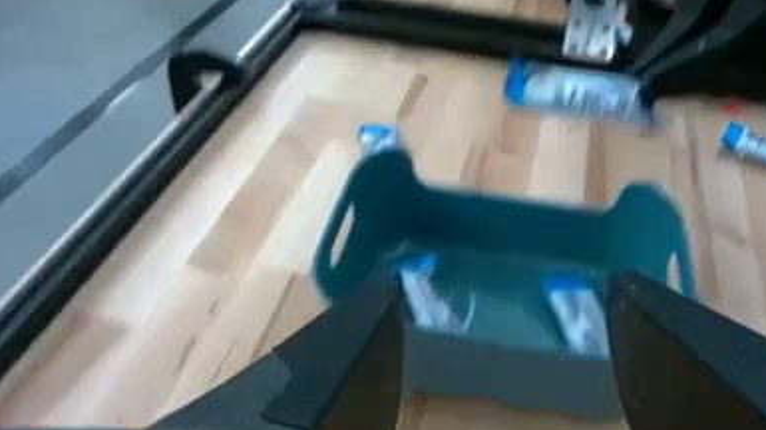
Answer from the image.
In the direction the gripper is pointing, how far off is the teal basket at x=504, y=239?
The teal basket is 30.9cm ahead.
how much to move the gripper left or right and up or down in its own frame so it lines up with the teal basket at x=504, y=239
Shift 2.7cm to the right and 13.3cm down.
